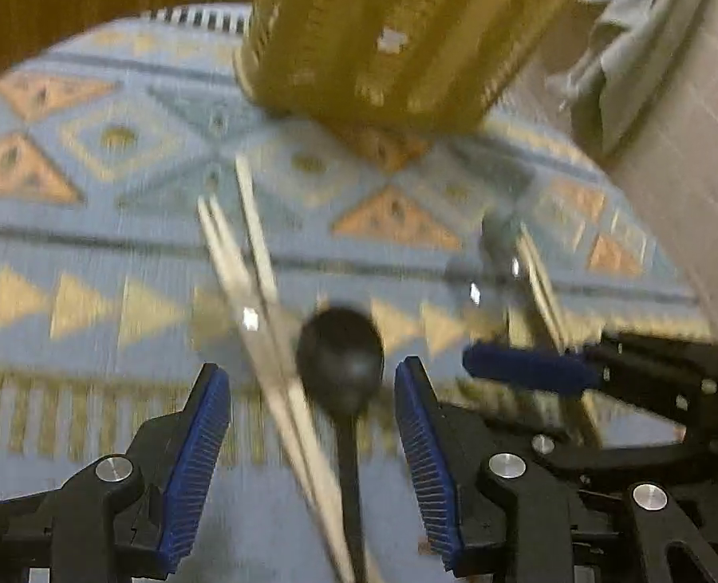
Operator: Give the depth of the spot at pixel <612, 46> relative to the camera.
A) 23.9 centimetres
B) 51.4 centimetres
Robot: B
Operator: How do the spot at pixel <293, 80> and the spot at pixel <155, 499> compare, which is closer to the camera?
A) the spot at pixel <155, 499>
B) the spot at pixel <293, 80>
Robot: A
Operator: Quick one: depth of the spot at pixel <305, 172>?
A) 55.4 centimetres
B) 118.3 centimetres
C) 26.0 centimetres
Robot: C
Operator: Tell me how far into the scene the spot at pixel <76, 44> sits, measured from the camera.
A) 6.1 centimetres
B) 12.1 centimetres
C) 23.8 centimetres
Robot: C
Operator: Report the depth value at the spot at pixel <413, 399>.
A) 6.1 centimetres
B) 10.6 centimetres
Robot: B
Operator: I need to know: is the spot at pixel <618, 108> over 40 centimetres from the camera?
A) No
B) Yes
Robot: B
